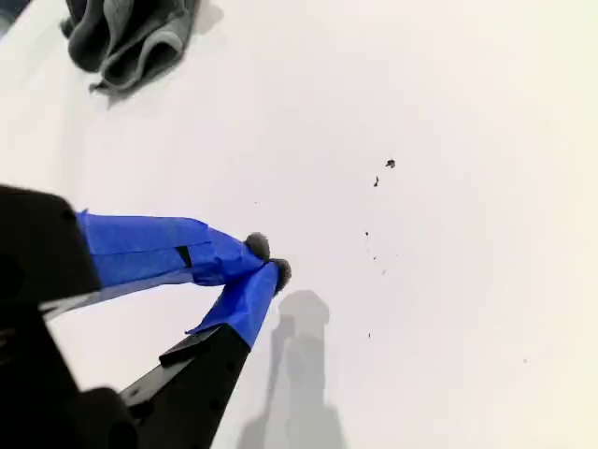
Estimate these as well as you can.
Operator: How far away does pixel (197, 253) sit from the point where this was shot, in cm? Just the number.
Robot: 10.2
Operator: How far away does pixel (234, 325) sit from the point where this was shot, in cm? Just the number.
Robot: 10.4
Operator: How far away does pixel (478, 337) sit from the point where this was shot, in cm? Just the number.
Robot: 12.8
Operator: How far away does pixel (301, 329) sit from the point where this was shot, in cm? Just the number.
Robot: 16.0
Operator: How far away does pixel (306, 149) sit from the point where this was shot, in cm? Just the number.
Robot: 19.1
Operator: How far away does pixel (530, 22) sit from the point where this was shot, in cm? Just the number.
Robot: 15.6
